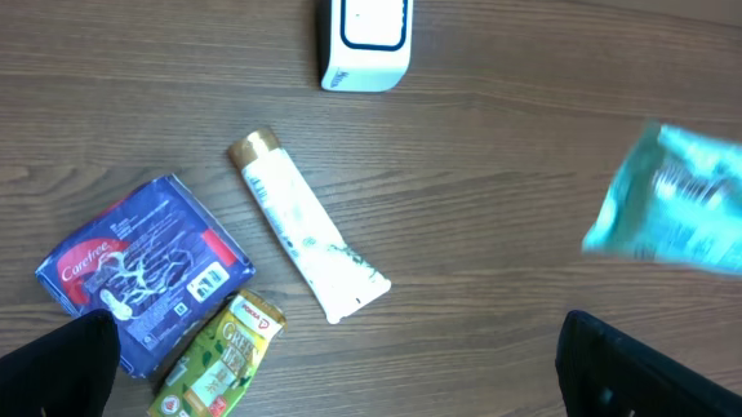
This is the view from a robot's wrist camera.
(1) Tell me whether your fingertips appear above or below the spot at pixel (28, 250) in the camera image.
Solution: Below
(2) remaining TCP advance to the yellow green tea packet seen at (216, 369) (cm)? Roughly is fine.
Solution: 19 centimeters
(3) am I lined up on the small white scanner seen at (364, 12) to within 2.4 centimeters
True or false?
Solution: False
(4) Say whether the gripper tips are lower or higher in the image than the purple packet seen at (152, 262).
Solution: Lower
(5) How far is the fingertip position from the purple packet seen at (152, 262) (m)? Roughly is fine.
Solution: 0.29 meters
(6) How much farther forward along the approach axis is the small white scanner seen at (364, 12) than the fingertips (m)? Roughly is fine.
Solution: 0.38 meters
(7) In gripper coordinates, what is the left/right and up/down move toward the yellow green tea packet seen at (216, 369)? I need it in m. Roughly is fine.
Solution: Left 0.10 meters; down 0.23 meters
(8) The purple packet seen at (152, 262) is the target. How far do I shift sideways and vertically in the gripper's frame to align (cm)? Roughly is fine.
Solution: Left 15 centimeters; down 14 centimeters
